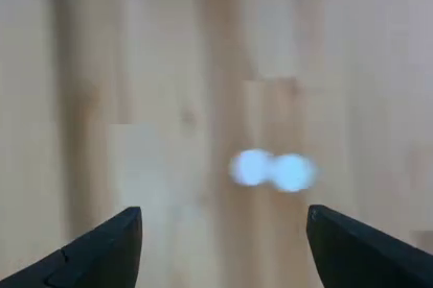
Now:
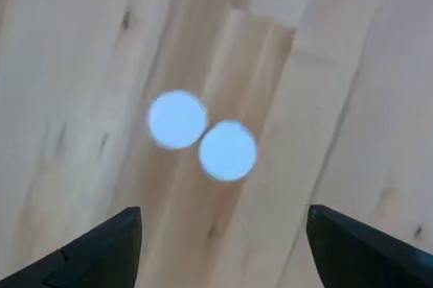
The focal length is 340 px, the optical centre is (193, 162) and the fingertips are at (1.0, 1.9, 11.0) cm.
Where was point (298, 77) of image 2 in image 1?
[310, 106]
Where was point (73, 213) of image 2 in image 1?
[200, 262]
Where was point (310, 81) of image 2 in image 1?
[319, 105]
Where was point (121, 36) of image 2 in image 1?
[186, 128]
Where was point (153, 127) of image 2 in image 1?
[240, 182]
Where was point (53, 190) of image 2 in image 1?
[183, 252]
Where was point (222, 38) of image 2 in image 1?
[249, 103]
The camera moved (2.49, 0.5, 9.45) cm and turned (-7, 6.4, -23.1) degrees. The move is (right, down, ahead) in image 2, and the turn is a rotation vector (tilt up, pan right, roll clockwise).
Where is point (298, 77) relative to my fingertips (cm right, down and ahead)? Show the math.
In image 1: (310, 106)
Lens distortion: small
Corrected for the turn = (310, 106) rotated by (7, -6.4, 23.1) degrees = (292, 109)
Shift in y = 109 - 77 = 32 px
Pixels from centre = 109 - 162 = -53 px
Depth = (focal length * move down - pixels from centre * move ahead) / shift = (340 * 0.5 - (-53) * 9.45) / 32 = (170 - (-500.85)) / 32 = 670.85 / 32 = 21.0 cm
Right of the camera = (x - centre x) * depth / focal length = (298 - 193) * 21.0 / 340 = 6.5 cm
Down from the camera = (y - centre y) * depth / focal length = (77 - 162) * 21.0 / 340 = -5.2 cm
Offset = (right, down, depth) - fingertips = (6.5, -5.2, 21.0) - (1.0, 1.9, 11.0) = (5.5, -7.1, 10.0) cm
Between the fingers? no
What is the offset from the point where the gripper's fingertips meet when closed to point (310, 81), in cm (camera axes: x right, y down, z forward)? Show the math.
In image 1: (319, 105)
Lens distortion: small
Corrected for the turn = (319, 105) rotated by (7, -6.4, 23.1) degrees = (300, 112)
Shift in y = 112 - 81 = 31 px
Pixels from centre = 112 - 162 = -50 px
Depth = (focal length * move down - pixels from centre * move ahead) / shift = (340 * 0.5 - (-50) * 9.45) / 31 = (170 - (-472.5)) / 31 = 642.5 / 31 = 20.7 cm
Right of the camera = (x - centre x) * depth / focal length = (310 - 193) * 20.7 / 340 = 7.1 cm
Down from the camera = (y - centre y) * depth / focal length = (81 - 162) * 20.7 / 340 = -4.9 cm
Offset = (right, down, depth) - fingertips = (7.1, -4.9, 20.7) - (1.0, 1.9, 11.0) = (6.1, -6.8, 9.7) cm
Between the fingers? no
